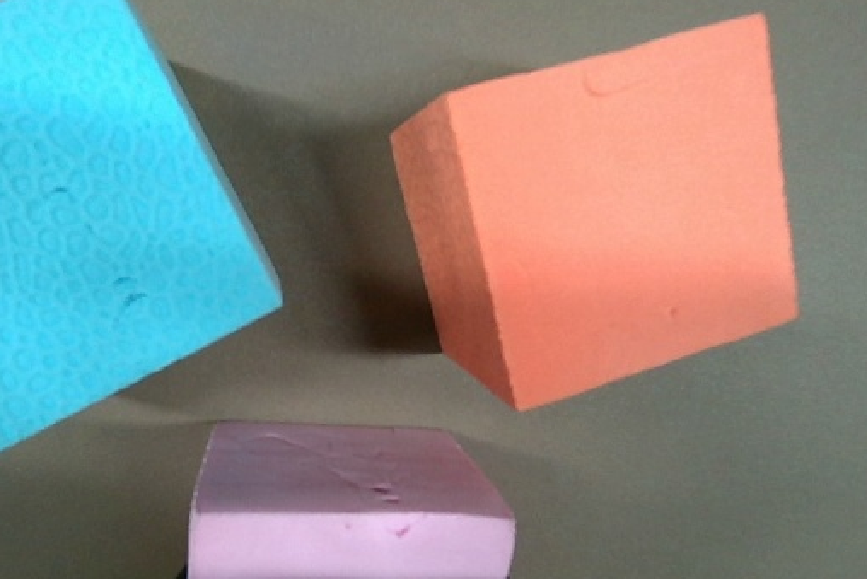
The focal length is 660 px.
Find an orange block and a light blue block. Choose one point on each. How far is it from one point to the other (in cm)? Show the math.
Orange block: at (594, 198), depth ≈ 12.0 cm
Light blue block: at (45, 236), depth ≈ 10.5 cm
Gap across the image ≈ 9.3 cm
Depth gap = 12.0 - 10.5 = 1.5 cm
Distance = √(gap across the image² + depth gap²) = √(9.3² + 1.5²) = 9.4 cm
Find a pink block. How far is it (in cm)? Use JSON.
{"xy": [352, 549], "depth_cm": 13.0}
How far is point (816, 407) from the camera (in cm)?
20.9
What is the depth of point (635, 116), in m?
0.119
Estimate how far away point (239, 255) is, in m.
0.111
